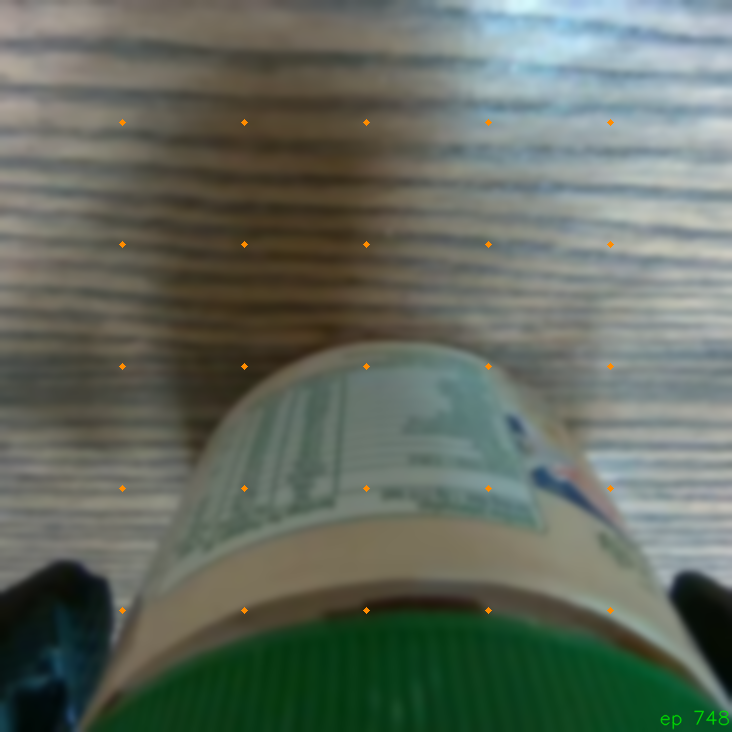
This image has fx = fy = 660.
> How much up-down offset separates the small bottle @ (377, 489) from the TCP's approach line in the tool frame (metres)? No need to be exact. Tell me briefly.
Approximately 0.03m up.
